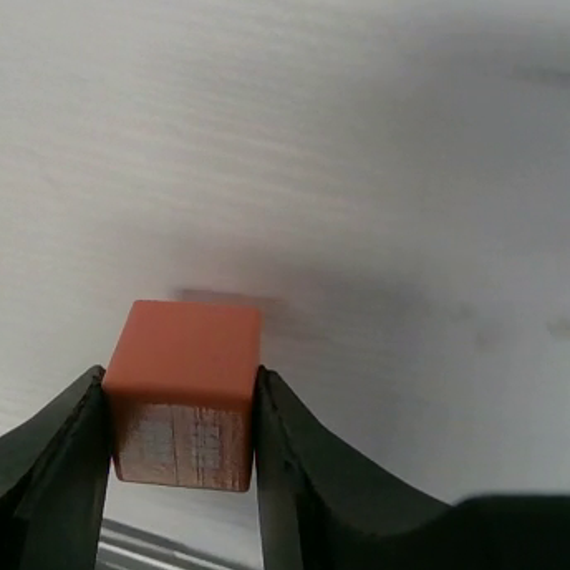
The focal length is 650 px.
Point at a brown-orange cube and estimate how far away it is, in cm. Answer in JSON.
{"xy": [181, 376], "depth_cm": 12.6}
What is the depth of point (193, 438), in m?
0.131
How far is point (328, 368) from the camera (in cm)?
16.2
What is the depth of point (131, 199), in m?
0.156
